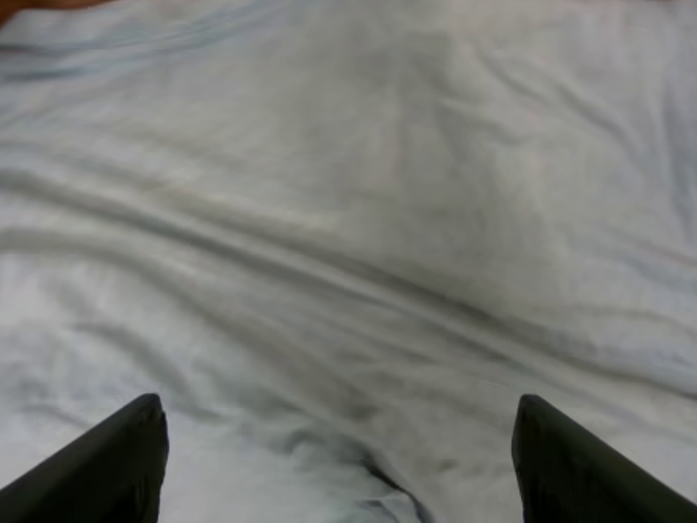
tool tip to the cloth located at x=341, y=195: 13.3 centimeters
